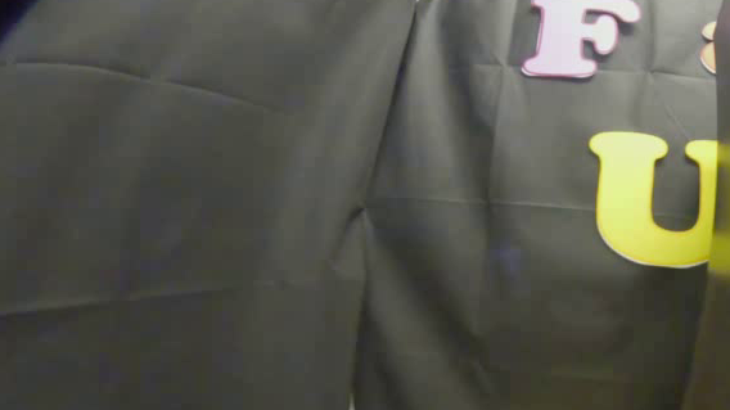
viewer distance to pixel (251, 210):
31.3 in.
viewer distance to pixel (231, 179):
30.2 in.
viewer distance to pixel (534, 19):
38.8 in.
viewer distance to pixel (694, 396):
16.6 in.
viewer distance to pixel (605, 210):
28.8 in.
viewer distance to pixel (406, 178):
38.7 in.
